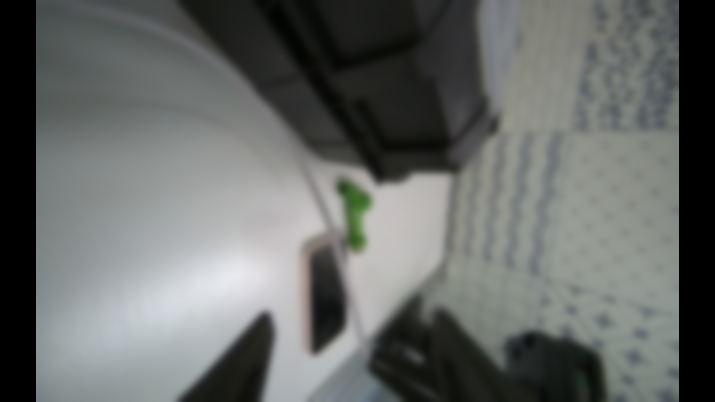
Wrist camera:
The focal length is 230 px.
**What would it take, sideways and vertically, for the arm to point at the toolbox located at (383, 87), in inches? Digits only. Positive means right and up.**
(+0.7, +3.2)

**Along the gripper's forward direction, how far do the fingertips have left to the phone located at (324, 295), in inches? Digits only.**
6.0

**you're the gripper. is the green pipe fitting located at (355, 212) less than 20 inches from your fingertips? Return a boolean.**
true

